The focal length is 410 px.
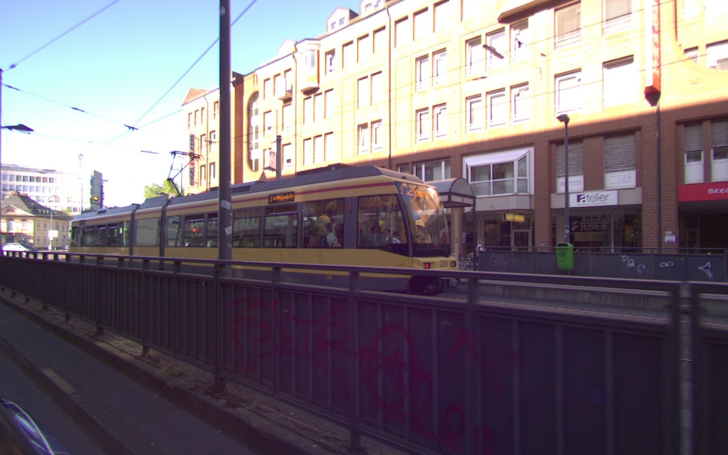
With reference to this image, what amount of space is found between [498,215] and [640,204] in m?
8.27

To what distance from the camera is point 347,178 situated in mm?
10485

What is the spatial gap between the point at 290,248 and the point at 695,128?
17496 mm

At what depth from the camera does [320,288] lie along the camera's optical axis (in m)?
11.2

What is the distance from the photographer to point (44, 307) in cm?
683

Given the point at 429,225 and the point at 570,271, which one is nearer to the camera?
the point at 429,225

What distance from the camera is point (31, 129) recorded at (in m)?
12.9

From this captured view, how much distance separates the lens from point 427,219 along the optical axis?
9949mm

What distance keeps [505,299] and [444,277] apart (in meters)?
1.60

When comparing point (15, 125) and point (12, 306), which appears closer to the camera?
point (12, 306)

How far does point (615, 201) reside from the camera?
18657 millimetres

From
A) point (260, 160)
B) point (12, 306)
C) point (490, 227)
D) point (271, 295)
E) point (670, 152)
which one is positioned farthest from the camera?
point (260, 160)

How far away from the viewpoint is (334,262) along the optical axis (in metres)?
10.2

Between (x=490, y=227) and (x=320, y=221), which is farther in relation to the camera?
(x=490, y=227)

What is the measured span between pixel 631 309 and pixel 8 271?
528 inches

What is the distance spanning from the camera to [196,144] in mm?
45417

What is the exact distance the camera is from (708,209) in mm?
21136

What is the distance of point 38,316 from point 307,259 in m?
5.84

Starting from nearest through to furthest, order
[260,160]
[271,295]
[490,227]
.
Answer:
[271,295] < [490,227] < [260,160]

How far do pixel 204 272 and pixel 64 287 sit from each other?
8.92m

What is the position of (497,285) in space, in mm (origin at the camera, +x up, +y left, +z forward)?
(-1451, -3429, 10490)

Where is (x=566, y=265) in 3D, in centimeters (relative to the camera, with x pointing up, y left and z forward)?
(-101, -549, 1110)

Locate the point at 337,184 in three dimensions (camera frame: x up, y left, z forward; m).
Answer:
(1.06, 0.68, 10.45)
